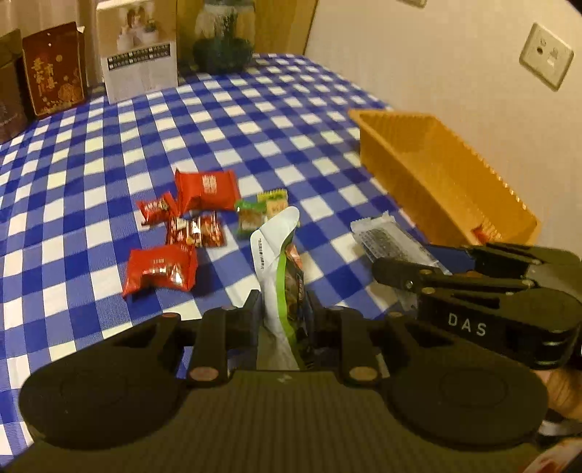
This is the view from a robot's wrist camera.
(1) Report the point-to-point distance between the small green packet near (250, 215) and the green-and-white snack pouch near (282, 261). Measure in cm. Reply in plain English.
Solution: The small green packet near (250, 215) and the green-and-white snack pouch near (282, 261) sit about 10.2 cm from each other.
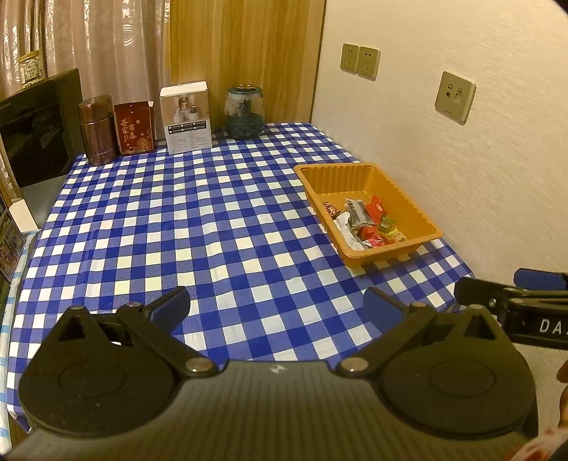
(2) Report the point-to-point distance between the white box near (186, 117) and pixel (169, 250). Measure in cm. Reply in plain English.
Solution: The white box near (186, 117) and pixel (169, 250) sit about 40.7 cm from each other.
